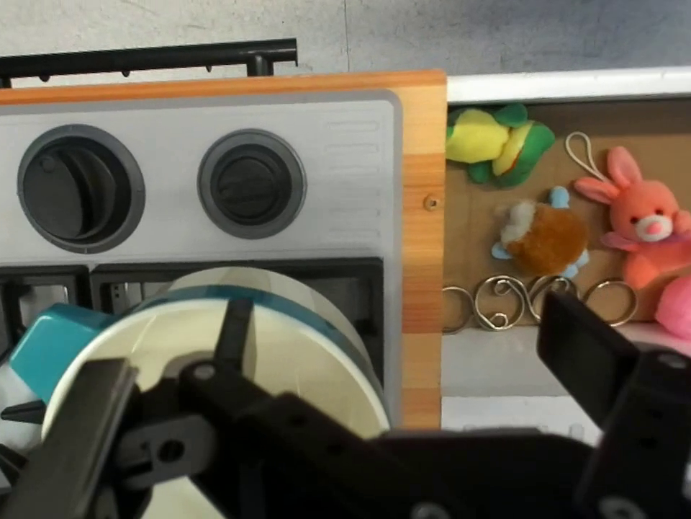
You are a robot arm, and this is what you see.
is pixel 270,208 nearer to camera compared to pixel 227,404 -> Nope
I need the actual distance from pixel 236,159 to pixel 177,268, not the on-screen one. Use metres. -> Around 0.058 meters
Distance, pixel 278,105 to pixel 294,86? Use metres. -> Around 0.011 meters
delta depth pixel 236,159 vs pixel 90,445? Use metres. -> Around 0.144 meters
